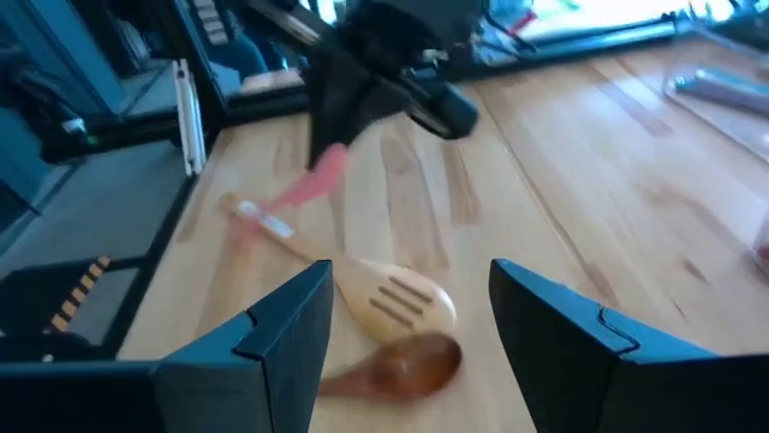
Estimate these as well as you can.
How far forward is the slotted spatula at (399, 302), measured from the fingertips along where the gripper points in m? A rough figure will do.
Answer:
About 0.16 metres along the axis.
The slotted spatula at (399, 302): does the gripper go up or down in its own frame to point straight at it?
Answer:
Move down.
